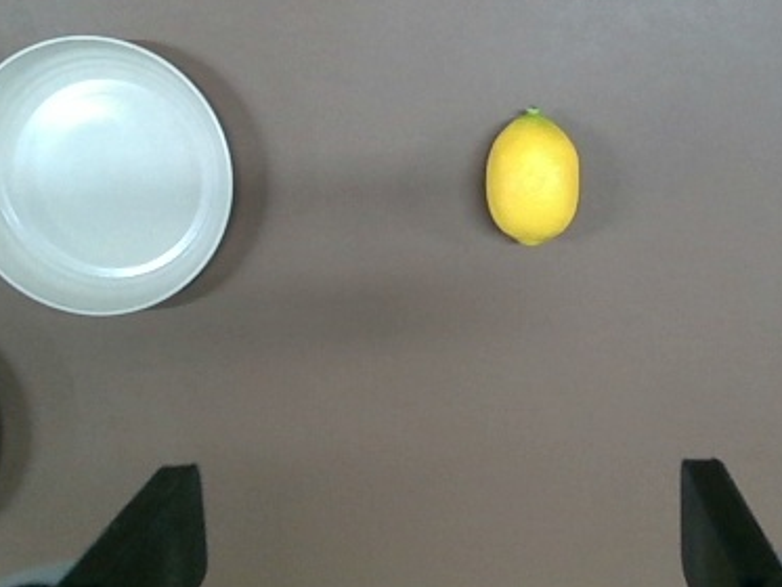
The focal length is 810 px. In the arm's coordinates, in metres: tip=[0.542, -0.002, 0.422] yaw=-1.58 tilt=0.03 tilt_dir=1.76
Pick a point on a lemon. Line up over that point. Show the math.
Lemon: pixel (531, 183)
Spot straight below the gripper: (492, 196)
Offset right in the image ≈ 0.026 m
Offset up in the image ≈ 0.010 m
Image right, in the arm's axes = (cos(yaw), sin(yaw)) = (cos(-1.58), sin(-1.58)) = (-0.009, -1.000)
Image up, in the arm's axes = (-sin(yaw), cos(yaw)) = (1.000, -0.009)
Move = offset right · image right + offset up · image up = 0.026 · (-0.009, -1.000) + 0.010 · (1.000, -0.009) = (0.010, -0.026) m
Goal = tip + move = (0.542, -0.002) + (0.010, -0.026) = (0.552, -0.028) m
Distance to move = √(0.010² + (-0.026)²) = 0.028 m
Lined up before the move (within 0.02 m)? 0.028 ≥ 0.02, so no
